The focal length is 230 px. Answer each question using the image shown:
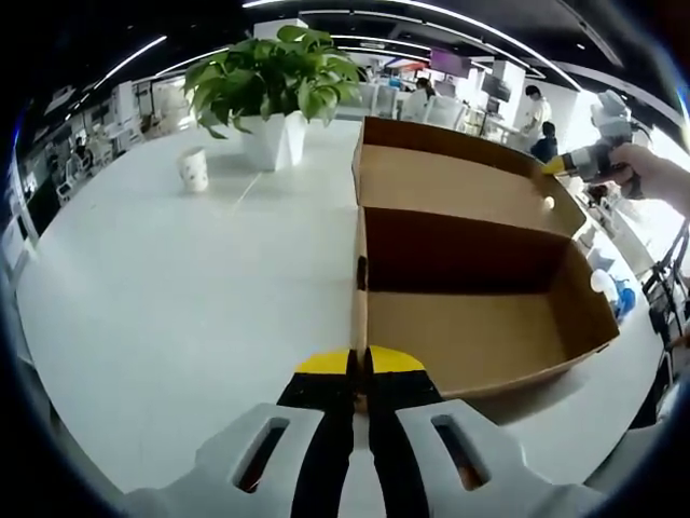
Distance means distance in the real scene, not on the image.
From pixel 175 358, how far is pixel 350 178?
0.418 meters

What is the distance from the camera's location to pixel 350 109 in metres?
2.044

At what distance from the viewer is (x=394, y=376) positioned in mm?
79

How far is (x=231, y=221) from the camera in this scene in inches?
12.46

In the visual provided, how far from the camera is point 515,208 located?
0.235m

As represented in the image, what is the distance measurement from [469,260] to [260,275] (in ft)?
0.775

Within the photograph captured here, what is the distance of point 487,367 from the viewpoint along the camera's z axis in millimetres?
177

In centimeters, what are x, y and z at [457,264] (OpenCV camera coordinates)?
(11.2, 1.6, 23.1)

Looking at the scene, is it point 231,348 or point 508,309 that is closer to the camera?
point 231,348

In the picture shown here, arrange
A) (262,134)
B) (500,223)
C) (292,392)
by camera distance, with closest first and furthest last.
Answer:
(292,392) < (500,223) < (262,134)

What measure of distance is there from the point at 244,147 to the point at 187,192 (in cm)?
15.9

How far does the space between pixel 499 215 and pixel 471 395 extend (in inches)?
7.94

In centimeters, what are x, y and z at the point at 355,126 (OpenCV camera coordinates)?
(0.4, -47.5, 79.5)

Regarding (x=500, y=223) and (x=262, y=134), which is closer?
(x=500, y=223)

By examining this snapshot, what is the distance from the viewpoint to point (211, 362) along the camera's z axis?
0.166 metres

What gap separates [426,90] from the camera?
1893 millimetres

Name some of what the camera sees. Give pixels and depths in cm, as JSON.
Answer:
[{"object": "paper cup", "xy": [193, 168], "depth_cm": 33.8}, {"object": "potted plant", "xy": [275, 81], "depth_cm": 29.8}, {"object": "white table", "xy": [162, 313], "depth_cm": 18.8}, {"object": "brown cardboard shoe box", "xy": [474, 335], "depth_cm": 20.5}]

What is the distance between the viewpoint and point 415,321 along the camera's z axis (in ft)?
0.714
